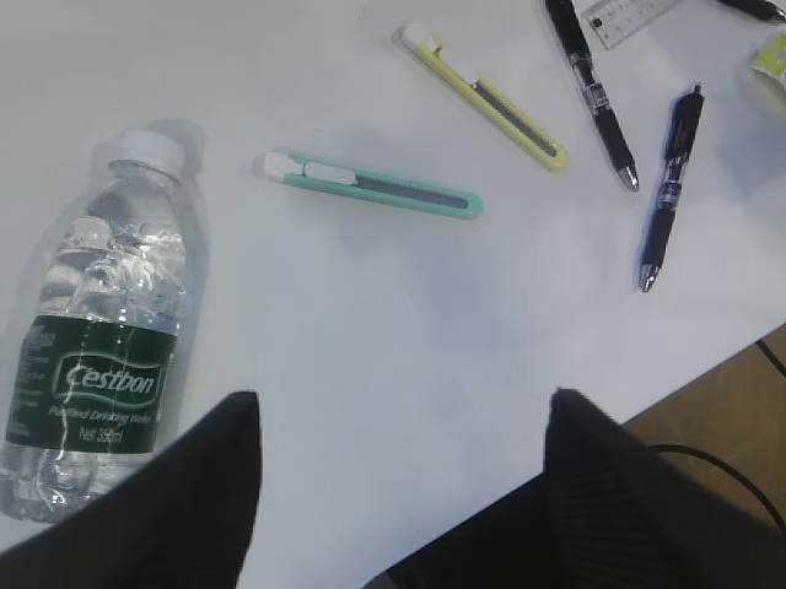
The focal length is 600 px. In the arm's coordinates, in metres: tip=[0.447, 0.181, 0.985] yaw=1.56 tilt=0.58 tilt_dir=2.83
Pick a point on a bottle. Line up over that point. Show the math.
Bottle: at (100, 342)
Where the gripper would land: (323, 403)
Gap right in the image ≈ -0.099 m
Gap up in the image ≈ 0.026 m
Image right, in the arm's axes = (cos(yaw), sin(yaw)) = (cos(1.56), sin(1.56)) = (0.011, 1.000)
Image up, in the arm's axes = (-sin(yaw), cos(yaw)) = (-1.000, 0.011)
Move = gap right × image right + gap up × image up = -0.099 × (0.011, 1.000) + 0.026 × (-1.000, 0.011) = (-0.027, -0.099) m
Goal = tip + move = (0.447, 0.181) + (-0.027, -0.099) = (0.420, 0.082) m
Distance to move = √((-0.027)² + (-0.099)²) = 0.103 m
Lined up to begin with (within 0.02 m)? 0.103 ≥ 0.02, so no
